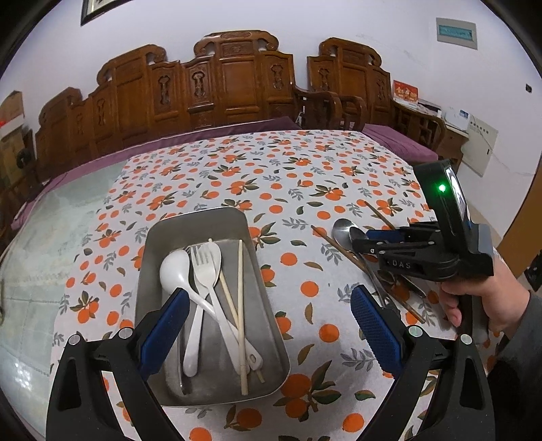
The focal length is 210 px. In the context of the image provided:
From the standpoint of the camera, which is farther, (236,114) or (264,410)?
(236,114)

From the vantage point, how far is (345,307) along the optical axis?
0.21 m

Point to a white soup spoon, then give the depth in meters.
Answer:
(174, 267), 0.208 meters

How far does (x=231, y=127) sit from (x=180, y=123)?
334 millimetres

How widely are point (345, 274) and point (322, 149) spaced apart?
0.41 m

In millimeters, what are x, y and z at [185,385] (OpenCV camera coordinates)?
(-79, 144, 142)

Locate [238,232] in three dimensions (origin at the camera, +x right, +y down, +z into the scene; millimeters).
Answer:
(-42, 3, 269)

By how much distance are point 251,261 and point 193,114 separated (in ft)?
3.85

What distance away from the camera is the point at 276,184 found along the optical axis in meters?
0.39

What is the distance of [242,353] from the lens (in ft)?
0.55

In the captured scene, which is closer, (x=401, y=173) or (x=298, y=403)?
(x=298, y=403)

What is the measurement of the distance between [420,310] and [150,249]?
1.087 ft

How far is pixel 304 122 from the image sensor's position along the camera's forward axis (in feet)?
3.33

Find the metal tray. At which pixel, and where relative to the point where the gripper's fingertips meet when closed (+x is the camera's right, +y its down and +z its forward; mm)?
[257,288], offset (-15, 30, 96)

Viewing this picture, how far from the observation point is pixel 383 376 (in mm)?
145

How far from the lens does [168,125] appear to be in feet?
3.42

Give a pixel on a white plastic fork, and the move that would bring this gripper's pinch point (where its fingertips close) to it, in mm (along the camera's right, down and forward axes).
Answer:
[203,271], offset (-76, 11, 93)

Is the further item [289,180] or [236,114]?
[236,114]

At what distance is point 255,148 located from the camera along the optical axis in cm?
52.9

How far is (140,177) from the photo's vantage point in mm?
441
